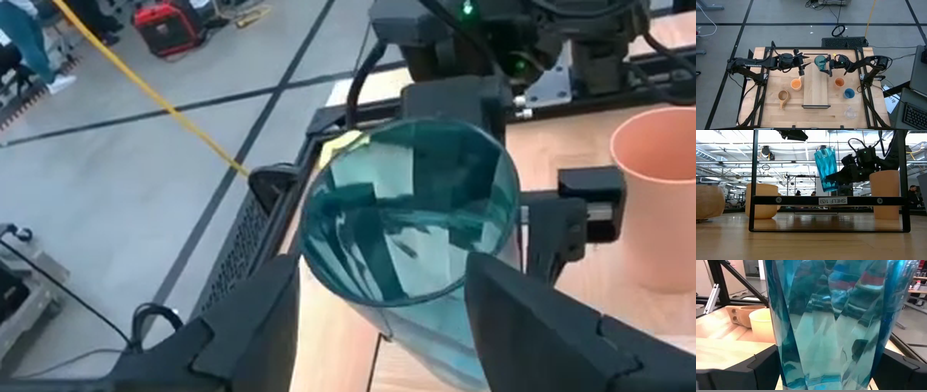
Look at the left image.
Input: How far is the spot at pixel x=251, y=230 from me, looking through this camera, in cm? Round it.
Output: I'd estimate 67 cm.
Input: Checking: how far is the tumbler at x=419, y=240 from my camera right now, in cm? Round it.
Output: It's 26 cm away.
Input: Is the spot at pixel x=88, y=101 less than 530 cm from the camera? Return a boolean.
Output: true
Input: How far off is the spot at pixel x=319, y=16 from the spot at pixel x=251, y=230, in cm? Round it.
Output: That's roughly 322 cm.
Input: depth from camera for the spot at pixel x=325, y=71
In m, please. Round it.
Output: Estimated at 2.91 m.
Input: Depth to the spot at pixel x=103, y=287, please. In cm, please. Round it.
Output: About 210 cm.
